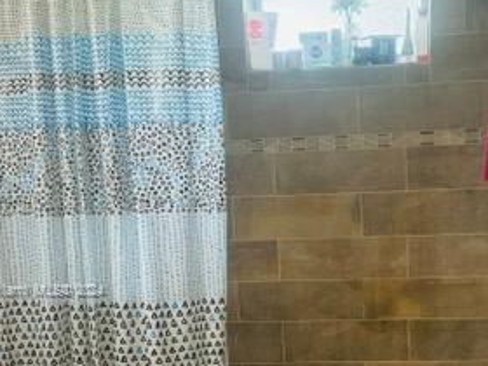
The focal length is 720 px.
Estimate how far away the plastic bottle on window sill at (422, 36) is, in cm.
258.2
